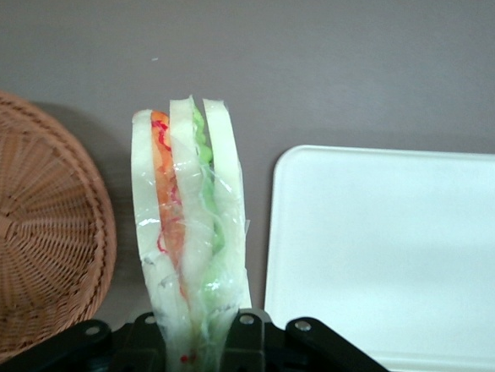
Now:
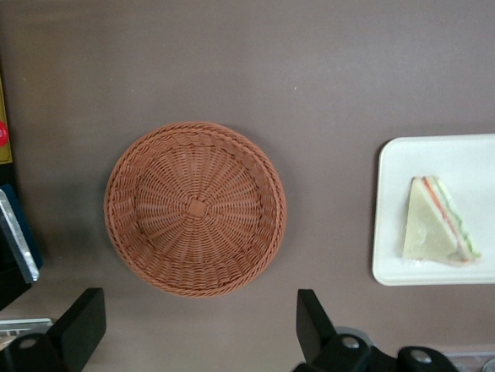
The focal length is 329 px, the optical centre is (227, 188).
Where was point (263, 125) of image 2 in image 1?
[105, 109]
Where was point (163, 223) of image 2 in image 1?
out of view
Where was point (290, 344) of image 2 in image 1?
out of view
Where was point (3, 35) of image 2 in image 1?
out of view
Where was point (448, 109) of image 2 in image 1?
[377, 110]
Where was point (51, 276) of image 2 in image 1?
out of view
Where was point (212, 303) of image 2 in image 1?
hidden
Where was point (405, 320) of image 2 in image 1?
out of view
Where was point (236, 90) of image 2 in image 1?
[66, 53]
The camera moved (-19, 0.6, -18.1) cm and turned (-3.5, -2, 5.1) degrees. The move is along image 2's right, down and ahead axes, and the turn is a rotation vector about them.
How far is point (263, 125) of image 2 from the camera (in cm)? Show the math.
In image 1: (105, 109)
Lens distortion: small
Corrected for the turn = (105, 109) rotated by (3.5, 2, -5.1) degrees = (109, 99)
Parallax in x = 109 - 263 = -154 px
Pixels from centre = 109 - 227 = -118 px
Depth = (focal length · move right - pixels from centre · move ahead) / parallax = (329 · (-19) - (-118) · (-18.1)) / (-154) = (-6251 - 2135.8) / (-154) = -8386.8 / (-154) = 54.5 cm
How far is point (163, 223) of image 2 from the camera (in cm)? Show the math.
In image 1: out of view, so can't triangulate
Depth ≈ 57.3 cm
